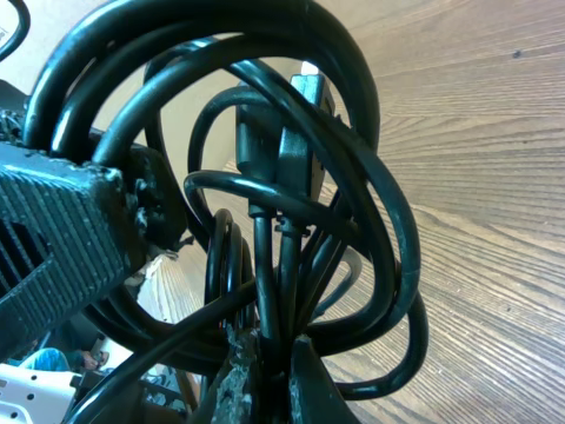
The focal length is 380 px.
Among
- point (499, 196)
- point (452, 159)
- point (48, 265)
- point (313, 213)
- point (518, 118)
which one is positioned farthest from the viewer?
point (452, 159)

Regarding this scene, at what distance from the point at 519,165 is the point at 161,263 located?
0.815 m

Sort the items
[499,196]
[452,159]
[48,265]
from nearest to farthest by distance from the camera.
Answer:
[48,265] → [499,196] → [452,159]

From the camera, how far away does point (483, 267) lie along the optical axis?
0.323 m

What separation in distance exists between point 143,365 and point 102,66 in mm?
63

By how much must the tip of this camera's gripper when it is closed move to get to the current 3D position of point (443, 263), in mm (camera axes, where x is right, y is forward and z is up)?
(149, 260, -14)

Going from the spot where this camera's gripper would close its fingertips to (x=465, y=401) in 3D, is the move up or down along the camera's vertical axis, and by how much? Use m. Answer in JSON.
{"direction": "down", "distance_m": 0.105}

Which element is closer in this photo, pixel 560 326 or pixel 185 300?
pixel 560 326

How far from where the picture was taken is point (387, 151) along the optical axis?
20.14 inches

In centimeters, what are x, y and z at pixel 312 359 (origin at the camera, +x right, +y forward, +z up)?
(0.6, 7.6, -3.0)

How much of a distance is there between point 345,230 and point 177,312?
71.0 cm

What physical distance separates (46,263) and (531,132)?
0.413m

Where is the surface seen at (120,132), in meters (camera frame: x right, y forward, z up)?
(-0.026, 0.062, 0.013)

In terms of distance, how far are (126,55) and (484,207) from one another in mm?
360

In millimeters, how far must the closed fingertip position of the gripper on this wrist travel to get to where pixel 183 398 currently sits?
489

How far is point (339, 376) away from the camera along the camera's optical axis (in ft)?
1.226

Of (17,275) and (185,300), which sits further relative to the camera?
(185,300)

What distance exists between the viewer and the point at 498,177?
1.181ft

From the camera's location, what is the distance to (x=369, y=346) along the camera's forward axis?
1.202 ft

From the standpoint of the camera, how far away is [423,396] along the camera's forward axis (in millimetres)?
303

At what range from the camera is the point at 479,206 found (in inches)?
14.12

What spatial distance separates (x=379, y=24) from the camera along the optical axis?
75.5 centimetres

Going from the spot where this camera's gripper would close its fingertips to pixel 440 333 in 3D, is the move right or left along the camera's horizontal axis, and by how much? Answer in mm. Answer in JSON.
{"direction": "right", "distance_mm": 133}

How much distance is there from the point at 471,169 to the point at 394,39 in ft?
1.265

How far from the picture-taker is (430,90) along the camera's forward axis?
1.683 ft

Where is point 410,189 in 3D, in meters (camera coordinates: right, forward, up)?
(0.148, 0.441, 0.027)
